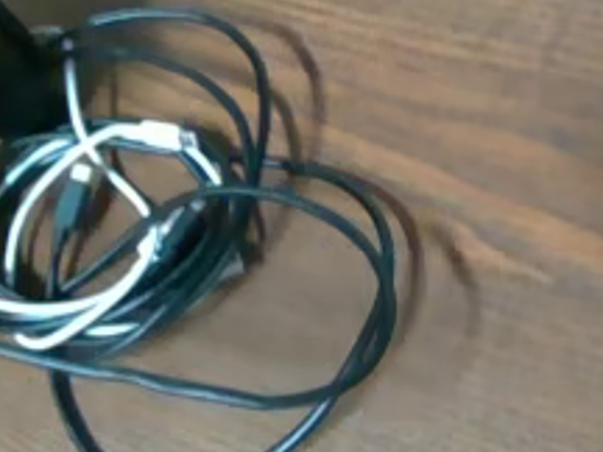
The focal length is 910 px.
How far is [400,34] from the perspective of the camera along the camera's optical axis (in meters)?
0.371

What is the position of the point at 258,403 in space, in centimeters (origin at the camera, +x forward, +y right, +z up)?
(32.4, -1.6, -6.3)

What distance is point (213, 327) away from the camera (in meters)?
0.343

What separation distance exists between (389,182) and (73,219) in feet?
0.428

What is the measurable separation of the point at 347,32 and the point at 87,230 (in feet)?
0.448

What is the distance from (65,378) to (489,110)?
19.4 cm

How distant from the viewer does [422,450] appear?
30.5cm

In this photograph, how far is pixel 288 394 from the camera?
12.63 inches

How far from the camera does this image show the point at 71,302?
0.332 metres

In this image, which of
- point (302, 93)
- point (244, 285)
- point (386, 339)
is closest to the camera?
point (386, 339)

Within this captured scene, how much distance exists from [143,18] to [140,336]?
0.155 meters

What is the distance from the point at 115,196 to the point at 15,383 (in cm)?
8.6

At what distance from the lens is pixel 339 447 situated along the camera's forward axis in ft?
1.028

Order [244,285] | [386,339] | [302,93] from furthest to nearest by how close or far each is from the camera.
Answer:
[302,93] > [244,285] > [386,339]

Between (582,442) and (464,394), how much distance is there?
0.130 feet

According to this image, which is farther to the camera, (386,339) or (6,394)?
(6,394)

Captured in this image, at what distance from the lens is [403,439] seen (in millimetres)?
309

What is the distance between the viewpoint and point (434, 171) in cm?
34.3

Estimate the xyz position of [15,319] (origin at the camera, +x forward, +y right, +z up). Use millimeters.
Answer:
(341, -109, -36)

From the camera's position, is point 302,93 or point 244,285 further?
point 302,93

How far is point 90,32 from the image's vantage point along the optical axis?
418 millimetres

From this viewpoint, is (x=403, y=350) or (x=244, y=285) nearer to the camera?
(x=403, y=350)

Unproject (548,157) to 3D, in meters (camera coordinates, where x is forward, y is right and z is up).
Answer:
(0.334, 0.089, 0.025)
